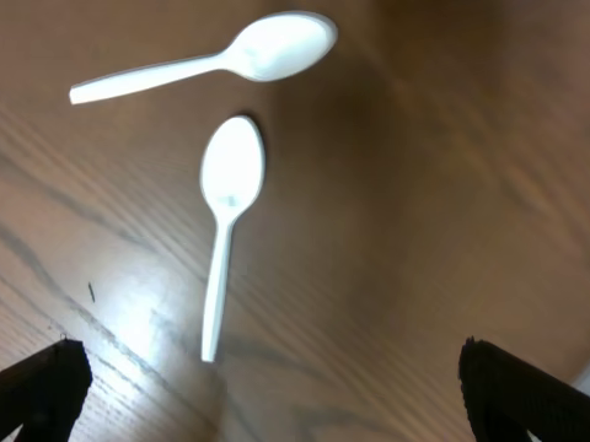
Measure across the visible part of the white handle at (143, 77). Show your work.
Physical span ≈ 9.9 cm
Opposite edges: (70, 95), (221, 60)
Span in the image = sqrt((221 - 70)^2 + (95 - 60)^2) = 155 px
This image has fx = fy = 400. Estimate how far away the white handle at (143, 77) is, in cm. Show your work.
Distance = focal length * physical span / span in the image = 400 * 9.9 / 155 = 25.5 cm
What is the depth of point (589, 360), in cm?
29.9
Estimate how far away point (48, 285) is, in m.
0.270
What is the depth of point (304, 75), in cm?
26.0
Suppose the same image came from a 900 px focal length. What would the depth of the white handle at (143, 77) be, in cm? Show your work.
Distance = focal length * physical span / span in the image = 900 * 9.9 / 155 = 57.5 cm
